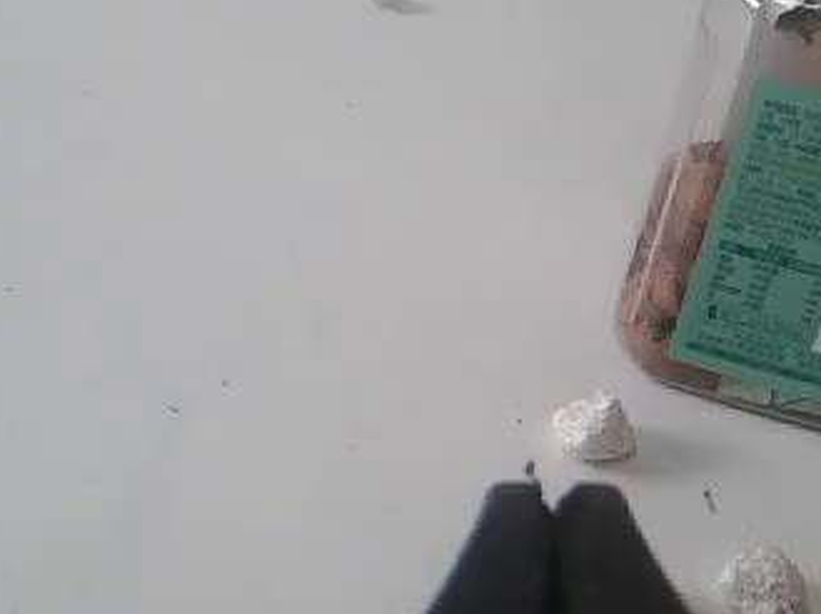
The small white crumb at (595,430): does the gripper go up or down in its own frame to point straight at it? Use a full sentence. For pointing at the small white crumb at (595,430), the required vertical shift in the gripper's frame is down.
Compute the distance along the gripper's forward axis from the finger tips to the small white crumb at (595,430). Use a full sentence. The gripper's remaining advance to be level with the small white crumb at (595,430) is 181mm.
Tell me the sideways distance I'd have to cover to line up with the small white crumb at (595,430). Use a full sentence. Taken left-right from the claw, the small white crumb at (595,430) is located 13mm to the right.
